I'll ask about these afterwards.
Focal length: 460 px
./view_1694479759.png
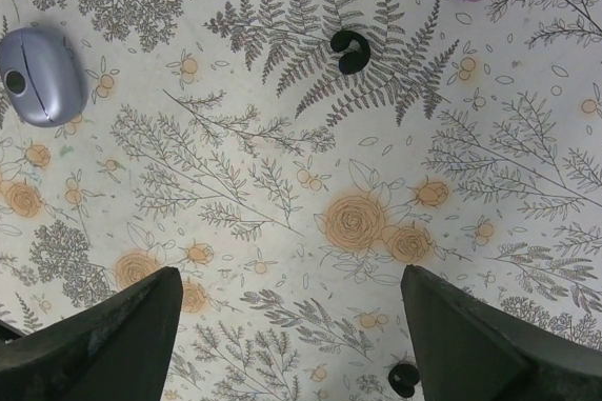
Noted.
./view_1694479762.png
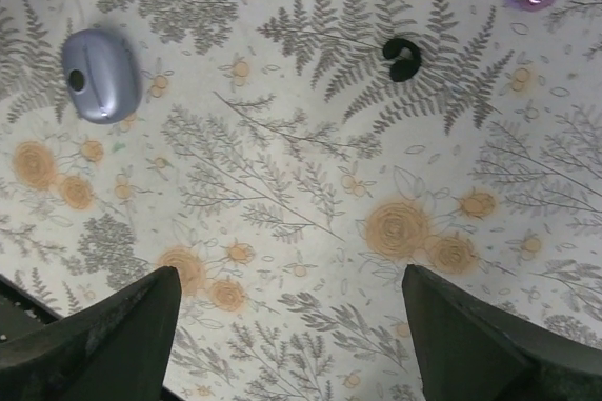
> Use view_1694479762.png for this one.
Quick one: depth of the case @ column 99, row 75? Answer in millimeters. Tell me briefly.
304 millimetres from the camera.
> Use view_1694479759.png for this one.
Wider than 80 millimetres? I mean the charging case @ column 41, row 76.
No
